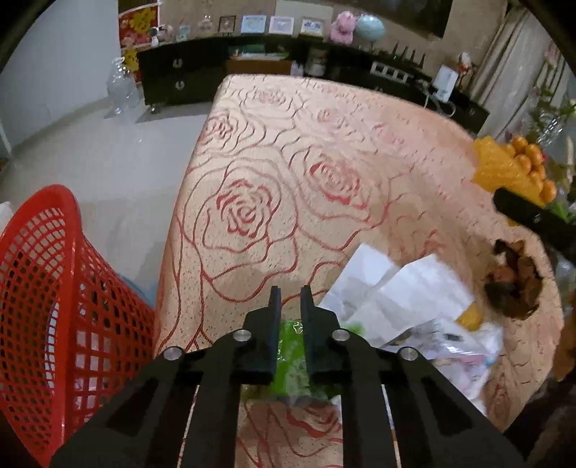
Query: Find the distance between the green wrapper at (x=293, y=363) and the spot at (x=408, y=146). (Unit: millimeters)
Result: 342 millimeters
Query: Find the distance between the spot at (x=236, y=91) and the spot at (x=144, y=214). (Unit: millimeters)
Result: 534 millimeters
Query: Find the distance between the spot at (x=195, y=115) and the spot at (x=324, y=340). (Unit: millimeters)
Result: 1283 millimeters
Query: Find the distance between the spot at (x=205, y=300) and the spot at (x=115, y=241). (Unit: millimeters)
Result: 671 millimeters
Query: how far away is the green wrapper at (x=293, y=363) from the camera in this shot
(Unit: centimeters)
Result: 8.9 centimeters
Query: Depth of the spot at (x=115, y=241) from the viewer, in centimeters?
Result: 57.0 centimeters
